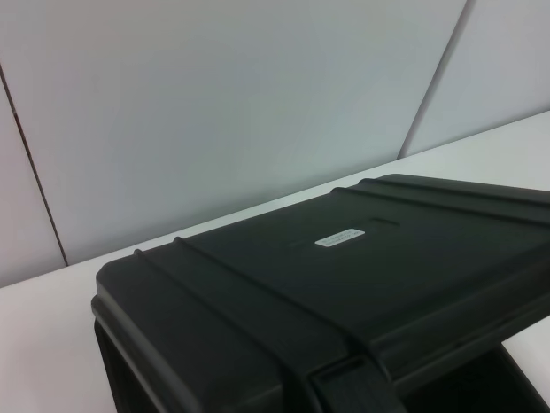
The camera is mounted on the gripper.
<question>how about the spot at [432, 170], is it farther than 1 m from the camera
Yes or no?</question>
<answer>No</answer>
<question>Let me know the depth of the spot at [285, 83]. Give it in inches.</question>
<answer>About 19.4 in</answer>
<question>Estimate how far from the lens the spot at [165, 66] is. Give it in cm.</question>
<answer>About 41.9 cm</answer>
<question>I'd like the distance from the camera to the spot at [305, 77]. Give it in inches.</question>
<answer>About 19.7 in</answer>
